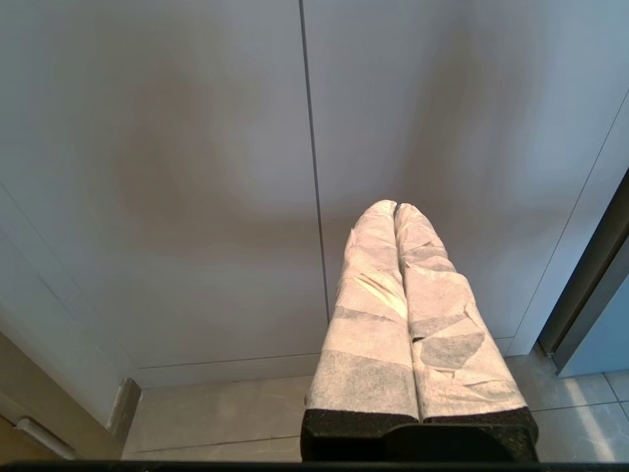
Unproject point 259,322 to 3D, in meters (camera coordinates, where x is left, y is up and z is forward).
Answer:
(0.118, -0.189, 0.950)

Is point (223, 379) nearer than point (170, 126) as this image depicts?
No

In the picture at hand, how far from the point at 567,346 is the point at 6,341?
1137 mm

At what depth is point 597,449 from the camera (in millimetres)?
939

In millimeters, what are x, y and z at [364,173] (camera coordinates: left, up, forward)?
(-82, 99, 671)

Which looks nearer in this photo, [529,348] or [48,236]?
[48,236]

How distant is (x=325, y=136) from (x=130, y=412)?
87.9cm

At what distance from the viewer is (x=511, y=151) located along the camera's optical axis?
2.136 ft

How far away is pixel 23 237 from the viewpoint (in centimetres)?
72.7

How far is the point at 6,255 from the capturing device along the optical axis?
716 millimetres

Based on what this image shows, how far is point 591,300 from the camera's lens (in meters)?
0.871

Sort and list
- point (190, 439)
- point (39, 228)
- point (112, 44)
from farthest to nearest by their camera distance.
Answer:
point (190, 439) → point (39, 228) → point (112, 44)

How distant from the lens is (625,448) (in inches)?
36.66

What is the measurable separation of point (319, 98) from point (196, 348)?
67.6cm

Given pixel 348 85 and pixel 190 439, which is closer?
pixel 348 85

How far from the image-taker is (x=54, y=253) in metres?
0.757

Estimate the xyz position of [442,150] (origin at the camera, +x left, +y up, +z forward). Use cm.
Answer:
(-20.0, 13.3, 64.5)

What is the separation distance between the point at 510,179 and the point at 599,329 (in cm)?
47.7

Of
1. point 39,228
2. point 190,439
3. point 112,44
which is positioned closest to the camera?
point 112,44

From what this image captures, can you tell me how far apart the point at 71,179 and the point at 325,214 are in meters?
0.381

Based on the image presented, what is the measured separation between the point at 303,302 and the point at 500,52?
594 mm

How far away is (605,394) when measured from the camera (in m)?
1.020

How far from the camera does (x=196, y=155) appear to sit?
636 millimetres
